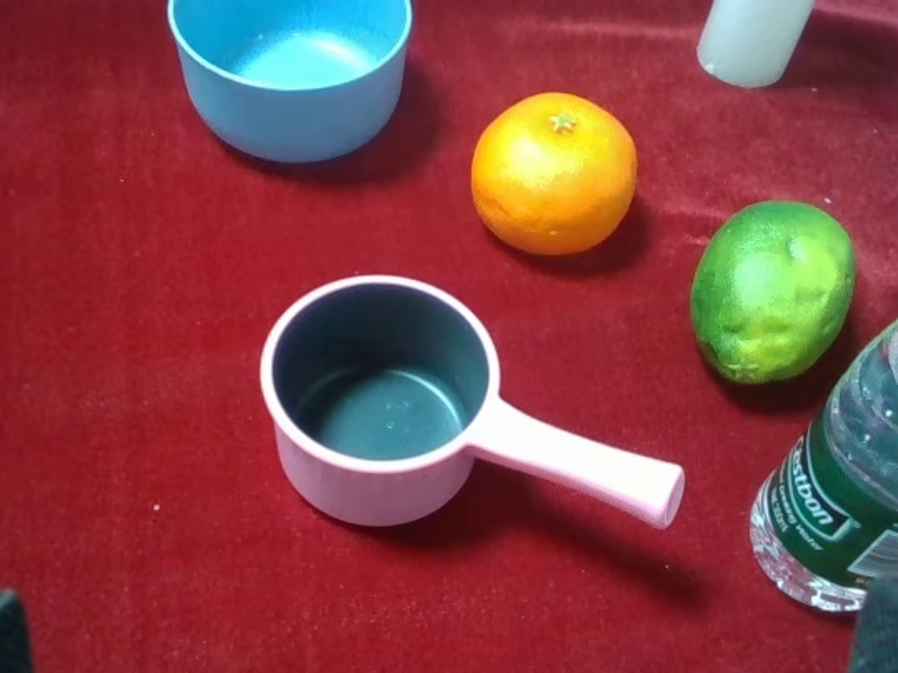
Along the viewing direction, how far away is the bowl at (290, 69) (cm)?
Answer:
about 54.4 centimeters
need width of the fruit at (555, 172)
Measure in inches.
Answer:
about 3.0 inches
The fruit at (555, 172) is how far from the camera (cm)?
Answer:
about 44.6 centimeters
